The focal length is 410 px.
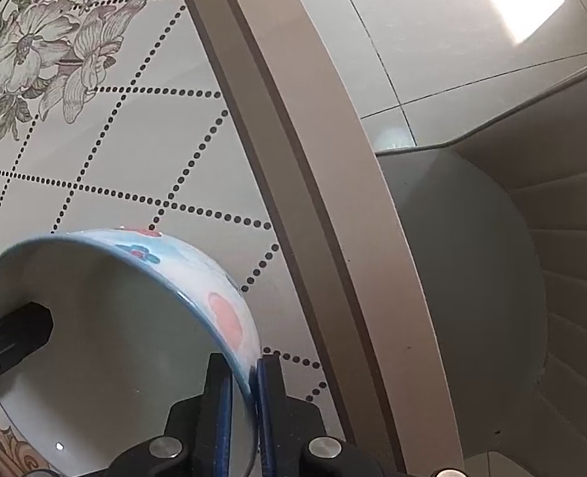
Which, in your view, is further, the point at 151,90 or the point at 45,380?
the point at 151,90

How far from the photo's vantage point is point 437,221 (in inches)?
17.11

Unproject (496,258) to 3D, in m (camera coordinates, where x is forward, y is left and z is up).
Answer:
(0.419, -0.227, -0.019)

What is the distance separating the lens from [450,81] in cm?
82.2

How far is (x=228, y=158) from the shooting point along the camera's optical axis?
0.19 m

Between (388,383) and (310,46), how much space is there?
0.15m

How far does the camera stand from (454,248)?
16.94 inches

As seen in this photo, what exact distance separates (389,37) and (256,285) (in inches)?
33.28

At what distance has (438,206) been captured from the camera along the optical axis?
43.4 centimetres

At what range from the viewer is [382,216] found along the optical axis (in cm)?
17.1

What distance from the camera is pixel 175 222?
19.4 centimetres

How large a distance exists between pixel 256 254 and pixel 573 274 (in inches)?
12.94

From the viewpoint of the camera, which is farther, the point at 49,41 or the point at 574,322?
the point at 574,322

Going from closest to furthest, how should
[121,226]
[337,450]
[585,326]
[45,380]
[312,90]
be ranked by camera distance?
1. [337,450]
2. [45,380]
3. [312,90]
4. [121,226]
5. [585,326]

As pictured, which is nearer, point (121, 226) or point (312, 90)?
point (312, 90)

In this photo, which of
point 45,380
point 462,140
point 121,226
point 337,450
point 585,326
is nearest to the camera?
point 337,450

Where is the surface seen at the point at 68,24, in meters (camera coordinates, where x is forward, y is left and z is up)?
(0.204, 0.135, 0.137)

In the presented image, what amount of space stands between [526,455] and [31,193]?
21.20 inches

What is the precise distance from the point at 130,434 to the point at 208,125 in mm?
143

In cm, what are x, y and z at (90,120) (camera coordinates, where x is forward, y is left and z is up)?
(20.3, 11.1, 6.7)

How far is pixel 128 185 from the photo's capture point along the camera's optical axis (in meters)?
0.20

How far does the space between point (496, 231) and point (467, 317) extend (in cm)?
10.0

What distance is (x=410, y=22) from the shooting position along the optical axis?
2.715 ft
